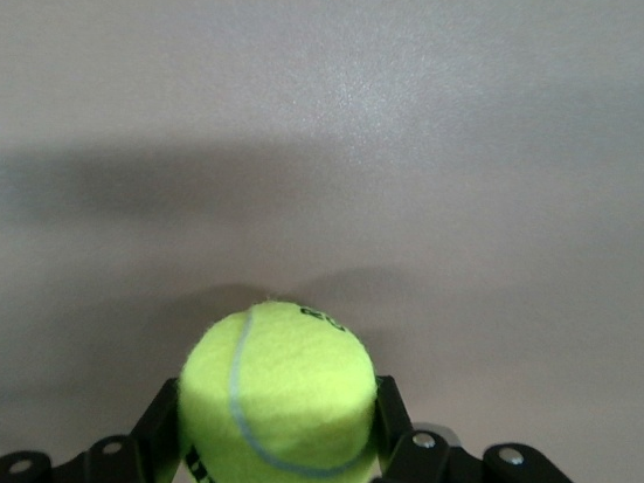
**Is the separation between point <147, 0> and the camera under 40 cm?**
yes

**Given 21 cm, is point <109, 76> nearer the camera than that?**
yes

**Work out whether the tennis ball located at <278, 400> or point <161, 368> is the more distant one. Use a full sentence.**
Comparing how far the tennis ball located at <278, 400> and point <161, 368> are from the camera, the farther is point <161, 368>.

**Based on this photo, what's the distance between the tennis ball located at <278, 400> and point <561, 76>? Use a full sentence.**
The estimated distance from point <561, 76> to the tennis ball located at <278, 400> is 16.1 cm.

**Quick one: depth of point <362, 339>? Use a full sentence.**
Measured from the camera, point <362, 339> is 19.3 cm away.

